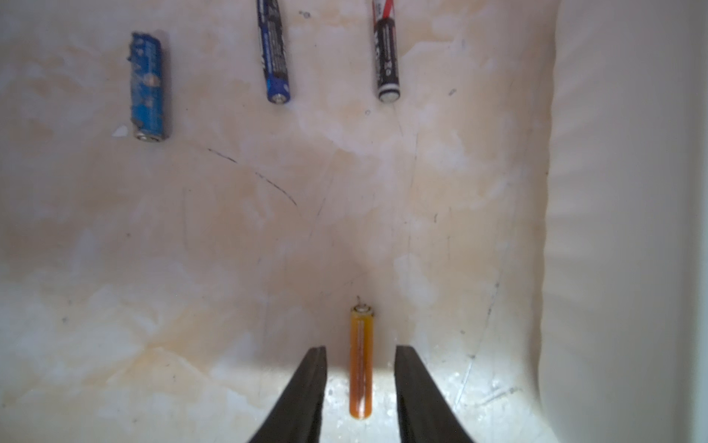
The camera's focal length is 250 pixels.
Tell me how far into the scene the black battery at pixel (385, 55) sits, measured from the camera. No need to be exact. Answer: 111mm.
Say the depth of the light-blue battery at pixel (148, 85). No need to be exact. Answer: 110mm.
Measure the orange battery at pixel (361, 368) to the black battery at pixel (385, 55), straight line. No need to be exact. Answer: 130mm.
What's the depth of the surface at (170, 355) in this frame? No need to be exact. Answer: 118mm.
